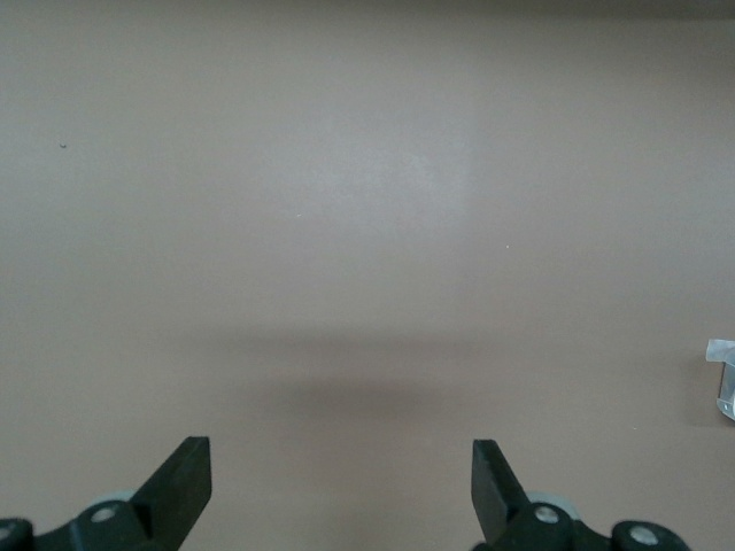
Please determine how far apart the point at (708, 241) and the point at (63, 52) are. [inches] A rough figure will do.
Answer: 34 in
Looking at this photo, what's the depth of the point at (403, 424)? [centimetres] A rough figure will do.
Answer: 60 cm
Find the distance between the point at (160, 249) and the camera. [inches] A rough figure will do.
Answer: 23 in
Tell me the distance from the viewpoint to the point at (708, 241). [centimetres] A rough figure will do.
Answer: 59 cm
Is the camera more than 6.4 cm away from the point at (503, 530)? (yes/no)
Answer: yes
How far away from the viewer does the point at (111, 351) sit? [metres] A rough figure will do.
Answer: 0.59 m
